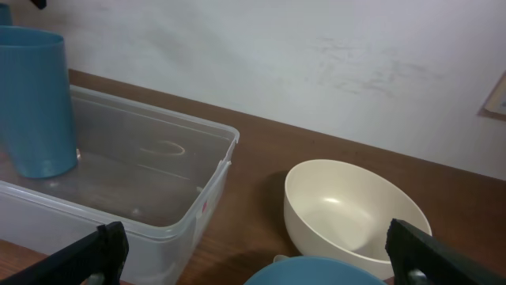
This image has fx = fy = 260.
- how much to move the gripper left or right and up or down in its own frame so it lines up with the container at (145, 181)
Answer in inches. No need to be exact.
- left 6in; down 5in
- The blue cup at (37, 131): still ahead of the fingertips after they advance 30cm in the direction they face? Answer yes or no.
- no
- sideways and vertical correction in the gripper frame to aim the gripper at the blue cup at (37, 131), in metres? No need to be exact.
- left 0.25m; down 0.04m
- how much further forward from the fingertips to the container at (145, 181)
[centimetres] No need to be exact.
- approx. 24cm
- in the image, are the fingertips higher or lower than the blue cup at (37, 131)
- lower
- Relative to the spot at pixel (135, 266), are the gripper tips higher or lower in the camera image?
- higher
